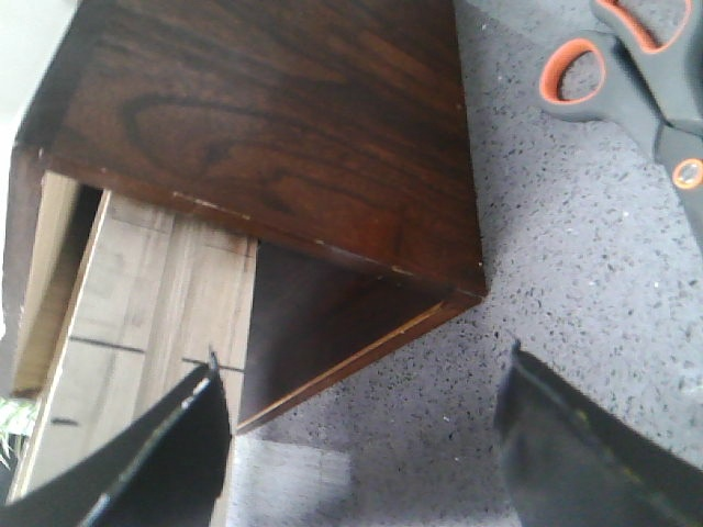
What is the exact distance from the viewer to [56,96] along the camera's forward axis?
0.196m

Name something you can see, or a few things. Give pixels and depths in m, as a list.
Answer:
- scissors (637, 77): 0.215 m

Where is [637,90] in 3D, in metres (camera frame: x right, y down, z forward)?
(0.110, -0.063, 0.212)

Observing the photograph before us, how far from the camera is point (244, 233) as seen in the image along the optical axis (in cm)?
22.9

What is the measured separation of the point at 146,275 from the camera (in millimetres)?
201

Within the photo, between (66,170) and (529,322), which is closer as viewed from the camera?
(66,170)

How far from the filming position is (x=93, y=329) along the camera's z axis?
184 mm

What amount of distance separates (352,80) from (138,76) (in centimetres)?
11.2

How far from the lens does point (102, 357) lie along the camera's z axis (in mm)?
182

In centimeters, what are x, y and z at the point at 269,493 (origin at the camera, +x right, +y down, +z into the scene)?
(-6.7, 18.8, 42.2)

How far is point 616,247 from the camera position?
0.210m

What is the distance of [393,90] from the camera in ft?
0.995

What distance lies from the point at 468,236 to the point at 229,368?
0.463ft

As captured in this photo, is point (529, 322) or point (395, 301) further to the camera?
point (395, 301)

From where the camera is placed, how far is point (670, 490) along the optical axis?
6.3 cm

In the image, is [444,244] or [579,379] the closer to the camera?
[579,379]

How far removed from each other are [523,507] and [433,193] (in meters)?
0.197

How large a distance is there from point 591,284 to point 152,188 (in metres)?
0.174
